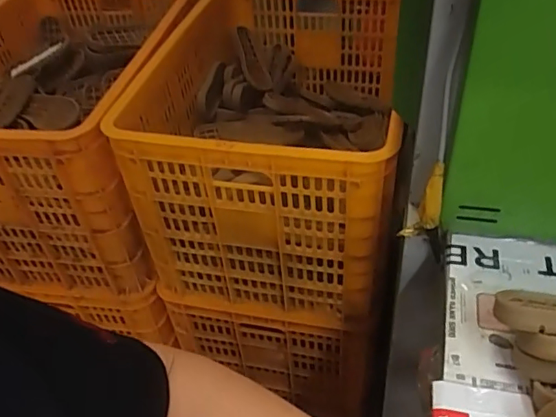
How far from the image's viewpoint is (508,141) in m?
0.482

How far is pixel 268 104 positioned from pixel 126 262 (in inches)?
18.59

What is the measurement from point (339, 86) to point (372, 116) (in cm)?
13.1

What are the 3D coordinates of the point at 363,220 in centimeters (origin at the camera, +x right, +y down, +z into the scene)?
(12.2, 1.7, 74.4)

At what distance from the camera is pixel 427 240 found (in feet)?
1.867

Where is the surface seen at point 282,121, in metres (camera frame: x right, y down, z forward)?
(0.009, -0.181, 1.093)

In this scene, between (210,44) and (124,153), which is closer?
(124,153)

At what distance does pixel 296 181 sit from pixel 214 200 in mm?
148

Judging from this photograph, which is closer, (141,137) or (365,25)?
(141,137)

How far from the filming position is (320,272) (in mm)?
854

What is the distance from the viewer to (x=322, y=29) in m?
1.220

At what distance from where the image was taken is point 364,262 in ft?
2.684

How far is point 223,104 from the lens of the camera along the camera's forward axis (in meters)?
1.189

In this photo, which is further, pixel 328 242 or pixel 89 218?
pixel 89 218

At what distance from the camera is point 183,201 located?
2.647ft

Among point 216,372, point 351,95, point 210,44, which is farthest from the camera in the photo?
point 351,95

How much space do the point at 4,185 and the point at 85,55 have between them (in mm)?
407

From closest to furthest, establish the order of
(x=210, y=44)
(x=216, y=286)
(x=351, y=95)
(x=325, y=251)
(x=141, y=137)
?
(x=141, y=137) < (x=325, y=251) < (x=216, y=286) < (x=210, y=44) < (x=351, y=95)

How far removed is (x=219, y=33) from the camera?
1117 mm

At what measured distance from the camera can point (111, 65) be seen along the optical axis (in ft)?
3.704

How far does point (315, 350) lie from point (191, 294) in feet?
0.870

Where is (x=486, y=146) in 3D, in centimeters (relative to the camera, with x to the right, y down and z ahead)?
(19.3, -5.7, 48.5)

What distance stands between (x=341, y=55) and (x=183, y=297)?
0.679 meters
